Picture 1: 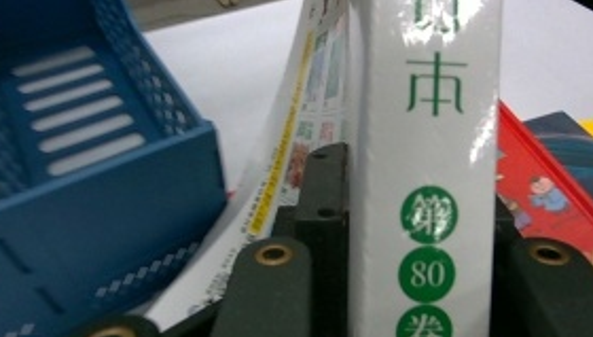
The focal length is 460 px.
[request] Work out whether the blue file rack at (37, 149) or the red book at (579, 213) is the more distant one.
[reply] the blue file rack
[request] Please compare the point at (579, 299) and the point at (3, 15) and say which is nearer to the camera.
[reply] the point at (579, 299)
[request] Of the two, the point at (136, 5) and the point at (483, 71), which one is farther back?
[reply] the point at (136, 5)
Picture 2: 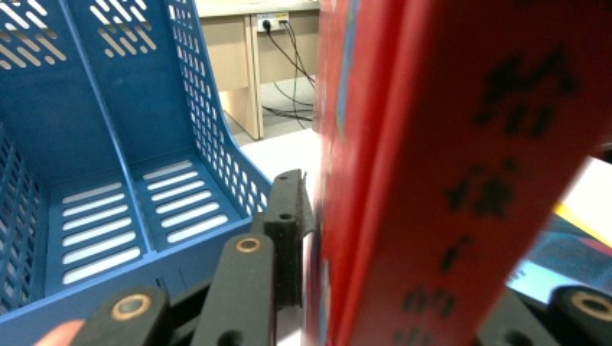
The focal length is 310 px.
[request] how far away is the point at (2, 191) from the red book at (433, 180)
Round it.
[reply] around 31 centimeters
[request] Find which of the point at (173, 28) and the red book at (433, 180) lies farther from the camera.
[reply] the point at (173, 28)
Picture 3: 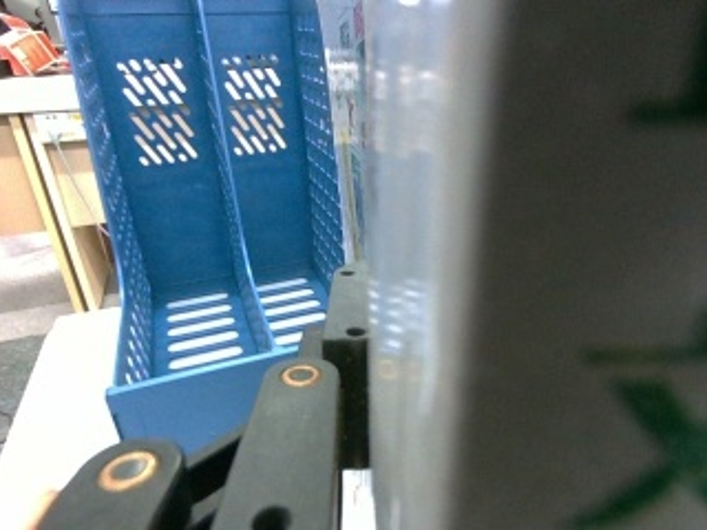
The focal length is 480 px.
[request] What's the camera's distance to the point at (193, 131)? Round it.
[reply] around 43 centimeters
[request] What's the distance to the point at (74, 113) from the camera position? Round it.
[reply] around 139 centimeters
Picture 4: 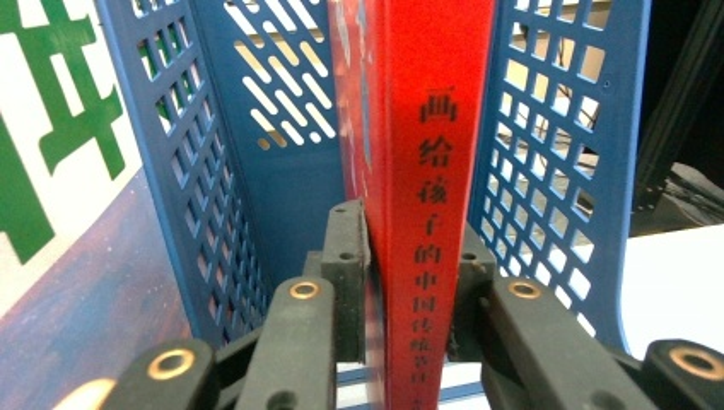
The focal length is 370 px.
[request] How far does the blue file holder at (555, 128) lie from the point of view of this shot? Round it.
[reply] around 17 centimeters
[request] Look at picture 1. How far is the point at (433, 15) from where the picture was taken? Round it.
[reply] around 7 centimeters
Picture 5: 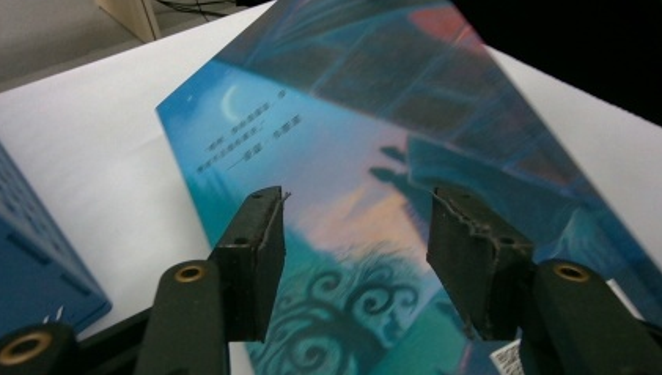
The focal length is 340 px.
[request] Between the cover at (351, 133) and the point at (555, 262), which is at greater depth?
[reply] the cover at (351, 133)
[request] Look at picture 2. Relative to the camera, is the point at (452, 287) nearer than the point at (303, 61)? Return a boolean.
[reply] true
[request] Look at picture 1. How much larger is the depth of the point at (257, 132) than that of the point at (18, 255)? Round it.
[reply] around 14 centimeters
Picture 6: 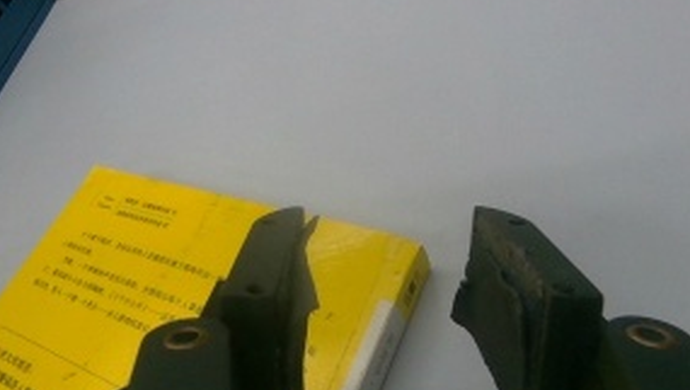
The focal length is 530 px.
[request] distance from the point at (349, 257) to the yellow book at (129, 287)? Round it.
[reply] around 8 centimeters
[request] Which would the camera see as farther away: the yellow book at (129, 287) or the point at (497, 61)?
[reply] the point at (497, 61)
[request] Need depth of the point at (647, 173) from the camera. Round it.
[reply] around 16 centimeters
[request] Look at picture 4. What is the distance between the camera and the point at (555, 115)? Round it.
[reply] around 17 centimeters
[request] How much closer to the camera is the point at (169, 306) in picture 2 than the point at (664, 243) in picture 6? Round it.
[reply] 8 centimeters
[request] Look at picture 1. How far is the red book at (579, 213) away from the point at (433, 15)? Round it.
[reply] around 19 centimeters
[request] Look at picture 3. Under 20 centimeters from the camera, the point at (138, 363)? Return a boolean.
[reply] false
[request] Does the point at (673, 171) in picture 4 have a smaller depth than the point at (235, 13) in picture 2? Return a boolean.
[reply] true
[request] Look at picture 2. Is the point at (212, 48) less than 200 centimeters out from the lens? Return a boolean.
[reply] true
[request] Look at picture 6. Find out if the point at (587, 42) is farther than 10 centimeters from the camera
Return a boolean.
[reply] true
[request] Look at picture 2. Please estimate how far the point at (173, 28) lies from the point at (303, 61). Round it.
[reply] around 151 centimeters
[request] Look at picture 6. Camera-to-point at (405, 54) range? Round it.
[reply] around 23 centimeters
